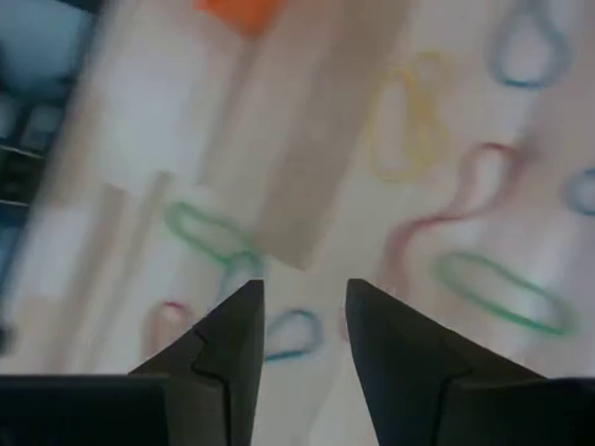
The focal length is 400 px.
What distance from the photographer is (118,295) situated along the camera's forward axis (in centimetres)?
30.3

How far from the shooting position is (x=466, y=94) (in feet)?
0.84

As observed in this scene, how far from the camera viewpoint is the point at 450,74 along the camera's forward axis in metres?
0.26

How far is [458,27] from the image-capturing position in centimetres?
26.1

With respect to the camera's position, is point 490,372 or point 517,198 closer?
point 490,372

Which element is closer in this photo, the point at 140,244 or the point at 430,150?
the point at 430,150

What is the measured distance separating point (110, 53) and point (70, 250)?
16.5cm

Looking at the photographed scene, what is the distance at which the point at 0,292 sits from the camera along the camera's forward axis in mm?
330

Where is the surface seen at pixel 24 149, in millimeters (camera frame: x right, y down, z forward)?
(-211, -57, 293)

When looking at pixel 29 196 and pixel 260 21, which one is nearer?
pixel 260 21

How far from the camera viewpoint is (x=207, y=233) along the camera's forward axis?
28.9 centimetres

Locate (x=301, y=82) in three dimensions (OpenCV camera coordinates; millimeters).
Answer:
(2, -98, 281)

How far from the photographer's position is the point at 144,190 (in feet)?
1.00

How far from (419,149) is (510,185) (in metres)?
0.06

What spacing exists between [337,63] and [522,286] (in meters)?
0.18

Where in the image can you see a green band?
(211, 229)

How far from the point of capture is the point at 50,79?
12.80 inches

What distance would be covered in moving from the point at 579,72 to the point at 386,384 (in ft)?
0.82
